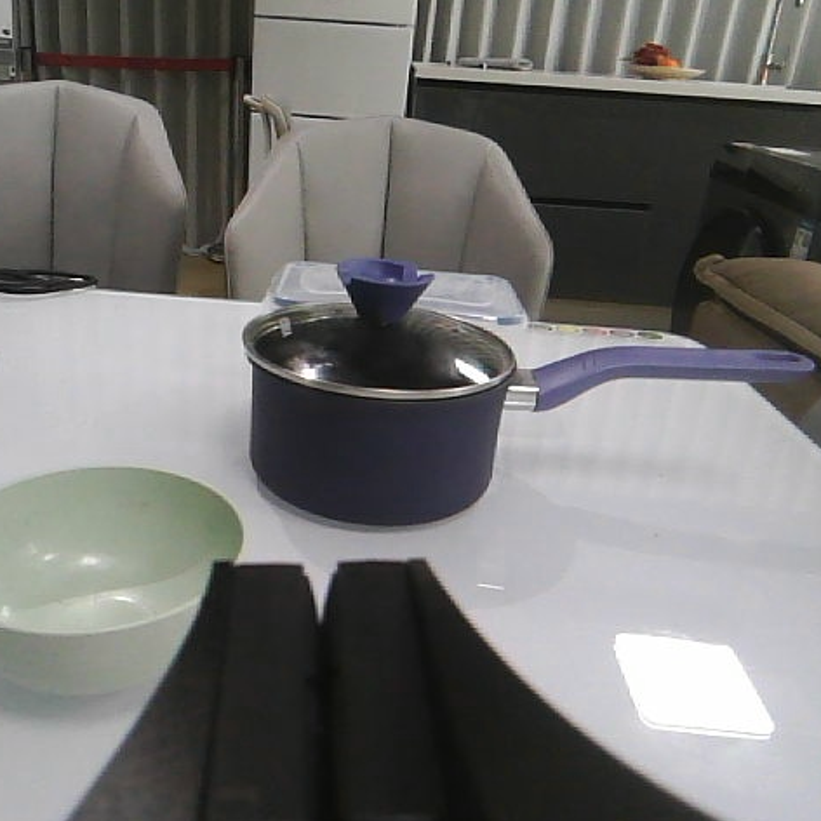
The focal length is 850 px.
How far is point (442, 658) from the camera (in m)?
0.089
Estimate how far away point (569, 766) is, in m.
0.074
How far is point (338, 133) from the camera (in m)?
1.332
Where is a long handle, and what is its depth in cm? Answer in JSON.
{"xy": [562, 380], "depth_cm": 53.4}
